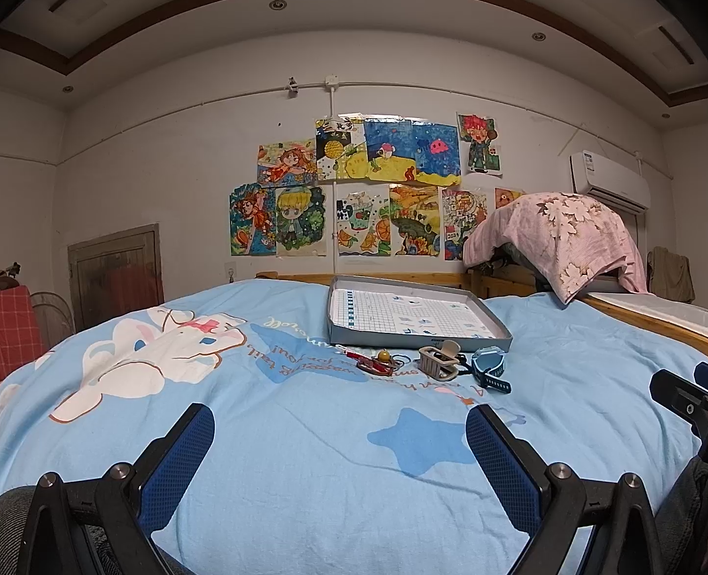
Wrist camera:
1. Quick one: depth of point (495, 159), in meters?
About 1.463 m
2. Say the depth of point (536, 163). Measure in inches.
About 57.7 in
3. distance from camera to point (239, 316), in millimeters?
About 522 mm
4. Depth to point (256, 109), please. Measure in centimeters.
About 141.2 cm
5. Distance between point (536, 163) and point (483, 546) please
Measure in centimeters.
About 191.1 cm
